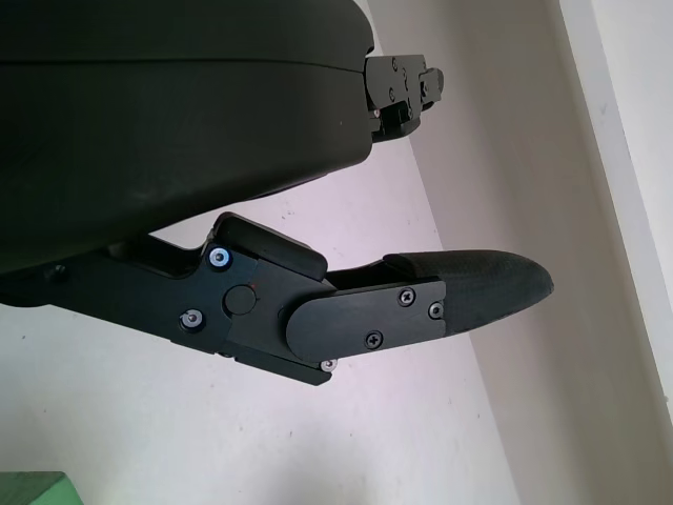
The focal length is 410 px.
- How far into the scene is pixel column 197, row 294, counting from the camera? Report lengths in m.
- The depth is 0.075 m.
- Camera distance of pixel column 264, row 326? Report lengths in m.
- The camera is 0.081 m from pixel column 264, row 326.
- Would you say pixel column 369, row 317 sits under 0.1 m away from the camera? True or false?
- true
- Camera distance of pixel column 283, row 312? Report lengths in m.
- The depth is 0.082 m.
